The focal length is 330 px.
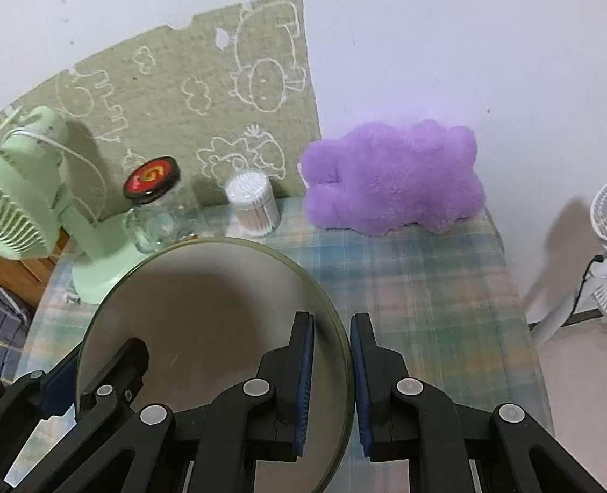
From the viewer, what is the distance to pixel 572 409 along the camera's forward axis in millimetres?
711

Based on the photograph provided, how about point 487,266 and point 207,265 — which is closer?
point 207,265

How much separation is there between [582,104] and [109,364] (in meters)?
0.581

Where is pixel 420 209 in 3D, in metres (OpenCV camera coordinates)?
(0.135, -0.042, 0.367)

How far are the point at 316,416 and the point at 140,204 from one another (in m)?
0.302

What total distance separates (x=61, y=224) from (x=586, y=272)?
77.5cm

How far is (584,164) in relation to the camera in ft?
1.291

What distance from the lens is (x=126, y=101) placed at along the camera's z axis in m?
0.371

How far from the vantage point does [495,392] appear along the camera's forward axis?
0.255m

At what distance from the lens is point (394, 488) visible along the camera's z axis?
0.222m

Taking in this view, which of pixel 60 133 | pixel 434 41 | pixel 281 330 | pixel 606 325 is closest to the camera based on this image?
pixel 281 330

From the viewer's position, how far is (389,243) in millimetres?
394

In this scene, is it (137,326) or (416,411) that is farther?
(137,326)

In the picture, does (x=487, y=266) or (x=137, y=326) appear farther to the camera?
(x=487, y=266)

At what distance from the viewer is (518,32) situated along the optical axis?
26.8 centimetres

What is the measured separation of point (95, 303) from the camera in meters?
0.415

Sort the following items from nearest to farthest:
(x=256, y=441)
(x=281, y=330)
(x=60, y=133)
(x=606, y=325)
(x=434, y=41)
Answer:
(x=256, y=441)
(x=281, y=330)
(x=434, y=41)
(x=60, y=133)
(x=606, y=325)

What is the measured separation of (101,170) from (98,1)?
0.273 meters

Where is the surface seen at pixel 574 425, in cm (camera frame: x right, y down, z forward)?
(85.0, 59.0, 67.4)

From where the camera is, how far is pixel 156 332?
0.143 meters

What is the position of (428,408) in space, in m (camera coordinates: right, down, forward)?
(0.028, 0.038, 0.066)

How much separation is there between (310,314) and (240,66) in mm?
337

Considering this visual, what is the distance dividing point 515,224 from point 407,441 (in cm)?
58.5
